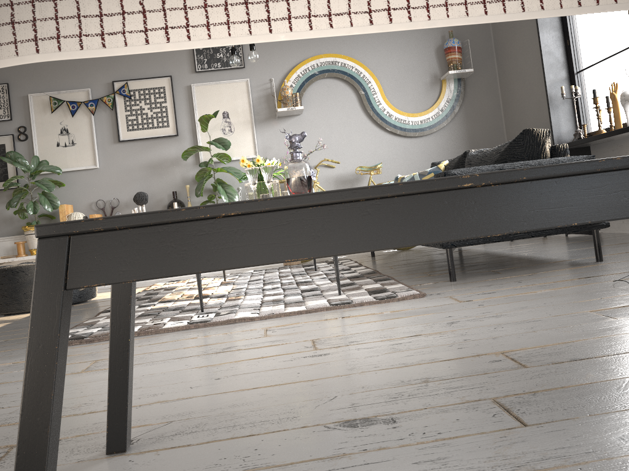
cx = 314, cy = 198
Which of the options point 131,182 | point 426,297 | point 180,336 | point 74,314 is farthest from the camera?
point 131,182

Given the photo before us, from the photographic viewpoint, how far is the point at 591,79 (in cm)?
478

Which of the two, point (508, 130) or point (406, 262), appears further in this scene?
point (508, 130)

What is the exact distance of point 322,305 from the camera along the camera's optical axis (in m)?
2.48

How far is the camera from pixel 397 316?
6.97 feet

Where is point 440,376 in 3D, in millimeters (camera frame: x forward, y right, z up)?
(1323, 307, -435)

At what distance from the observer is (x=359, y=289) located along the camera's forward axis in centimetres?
287

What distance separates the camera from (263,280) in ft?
12.8

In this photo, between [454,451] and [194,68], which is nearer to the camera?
[454,451]

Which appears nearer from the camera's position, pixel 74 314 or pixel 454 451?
pixel 454 451

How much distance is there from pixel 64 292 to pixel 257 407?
0.69 meters

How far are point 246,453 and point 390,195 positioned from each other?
1.94 ft

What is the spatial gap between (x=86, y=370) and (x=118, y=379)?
896 mm

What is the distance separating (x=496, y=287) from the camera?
8.26 ft

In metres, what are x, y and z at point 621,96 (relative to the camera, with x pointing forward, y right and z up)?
(3.92, 2.21, 0.74)

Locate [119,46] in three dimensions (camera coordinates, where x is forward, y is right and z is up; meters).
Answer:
(0.55, -0.20, 0.15)

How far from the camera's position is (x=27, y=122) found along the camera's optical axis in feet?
17.4

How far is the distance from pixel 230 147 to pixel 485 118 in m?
2.66

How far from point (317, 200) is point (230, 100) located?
487 cm

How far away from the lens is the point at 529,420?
101 centimetres

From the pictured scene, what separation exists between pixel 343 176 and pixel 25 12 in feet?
16.5

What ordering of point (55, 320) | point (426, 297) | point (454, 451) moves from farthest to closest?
point (426, 297), point (454, 451), point (55, 320)

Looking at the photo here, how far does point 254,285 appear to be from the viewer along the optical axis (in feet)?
12.0
